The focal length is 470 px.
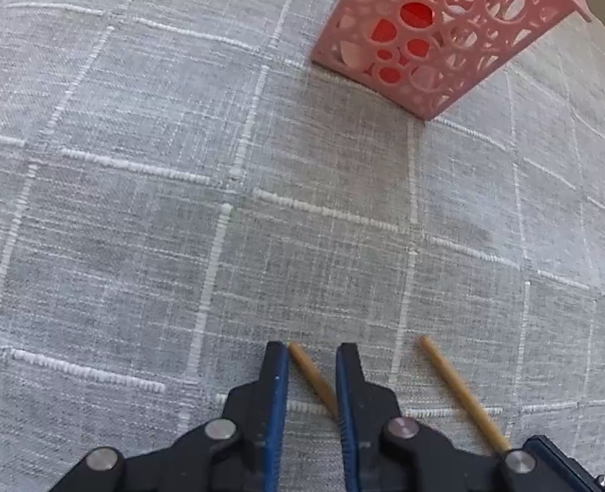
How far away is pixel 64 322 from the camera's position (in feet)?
0.36

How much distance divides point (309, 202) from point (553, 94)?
0.22 metres

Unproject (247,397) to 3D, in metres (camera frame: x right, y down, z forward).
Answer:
(-0.012, 0.033, 0.081)

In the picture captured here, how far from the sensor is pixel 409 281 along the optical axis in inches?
5.94

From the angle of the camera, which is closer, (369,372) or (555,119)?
(369,372)

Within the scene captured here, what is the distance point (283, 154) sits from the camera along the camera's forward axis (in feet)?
0.48

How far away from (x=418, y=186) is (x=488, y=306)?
0.201 ft

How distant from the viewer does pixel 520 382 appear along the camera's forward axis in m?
0.16

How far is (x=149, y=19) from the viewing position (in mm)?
143

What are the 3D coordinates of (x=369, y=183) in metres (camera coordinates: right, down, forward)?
(0.027, -0.025, 0.156)

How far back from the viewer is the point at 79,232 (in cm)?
11.7

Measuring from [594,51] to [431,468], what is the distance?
1.407ft

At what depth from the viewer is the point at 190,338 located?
121 mm

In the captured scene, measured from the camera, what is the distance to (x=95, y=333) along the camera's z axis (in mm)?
111

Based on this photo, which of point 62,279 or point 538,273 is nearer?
point 62,279

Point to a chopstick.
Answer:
(314, 378)

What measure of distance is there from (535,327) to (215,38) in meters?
0.20

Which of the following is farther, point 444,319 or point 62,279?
point 444,319
